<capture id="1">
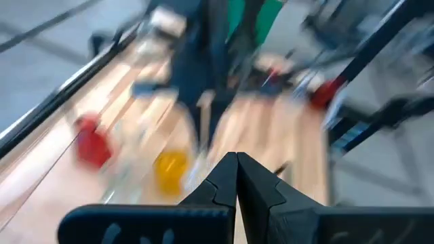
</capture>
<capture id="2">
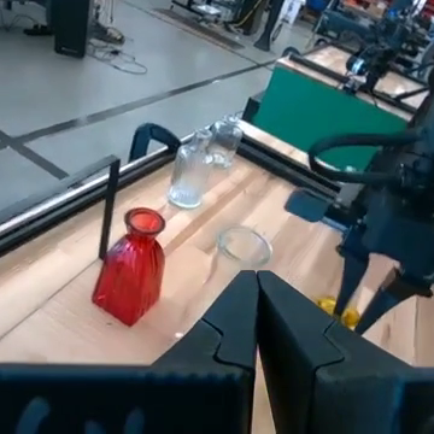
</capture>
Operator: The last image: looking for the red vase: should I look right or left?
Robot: left
